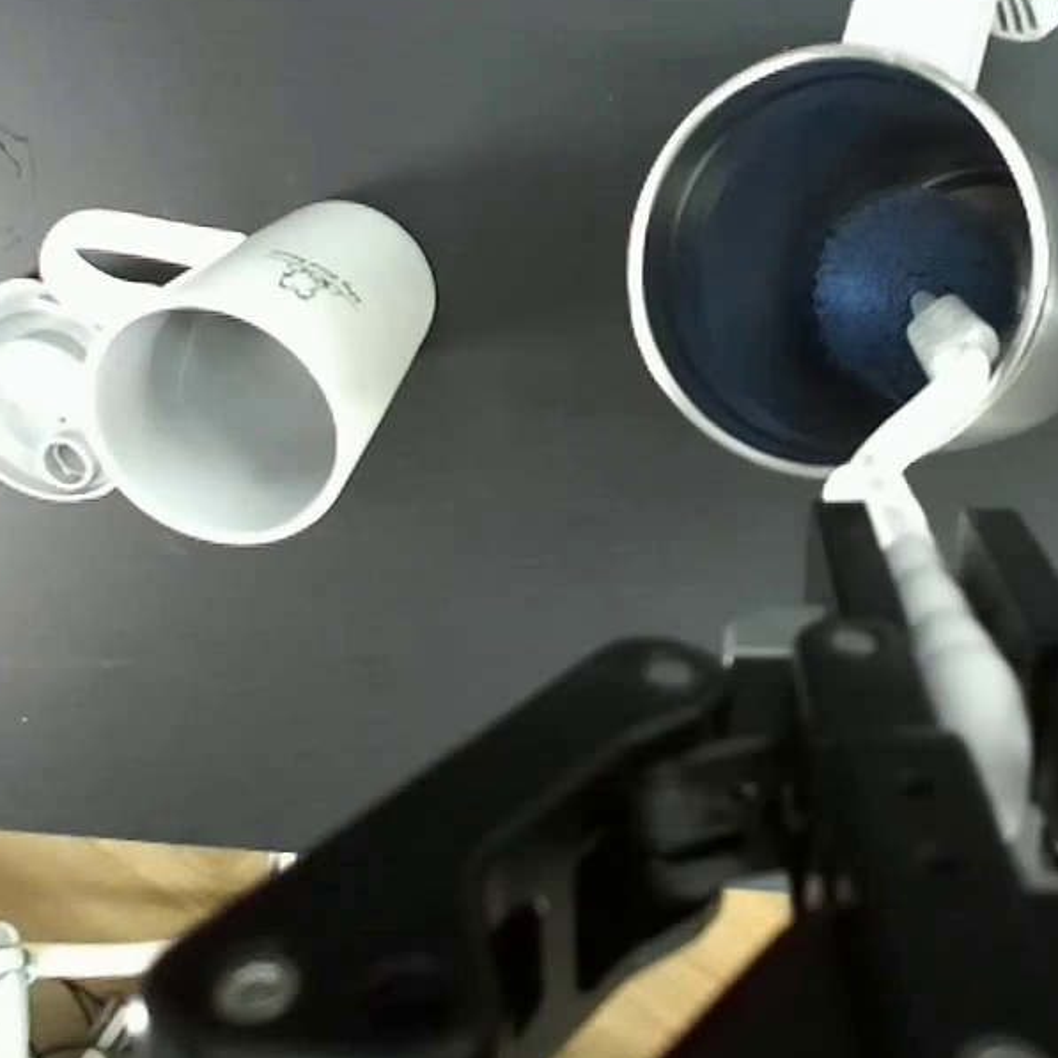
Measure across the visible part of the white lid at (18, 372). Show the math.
Actual size ≈ 9.1 cm
Endpoints: (9, 282), (31, 495)
Size in pixels = √((31 - 9)² + (495 - 282)²) = 214 px
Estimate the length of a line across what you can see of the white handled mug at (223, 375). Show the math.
Actual size ≈ 10.2 cm
Endpoints: (84, 381), (406, 369)
Size in pixels = √((406 - 84)² + (381 - 369)²) = 322 px
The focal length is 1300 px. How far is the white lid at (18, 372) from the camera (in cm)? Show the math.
Distance from the camera = focal length · actual size / size in pixels = 1300 · 9.1 / 214 = 55.3 cm
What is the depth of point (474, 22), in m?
0.459
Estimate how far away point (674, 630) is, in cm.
57.4
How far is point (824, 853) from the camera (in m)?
0.101
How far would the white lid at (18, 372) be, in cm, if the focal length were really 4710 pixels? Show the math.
Distance from the camera = focal length · actual size / size in pixels = 4710 · 9.1 / 214 = 200.3 cm
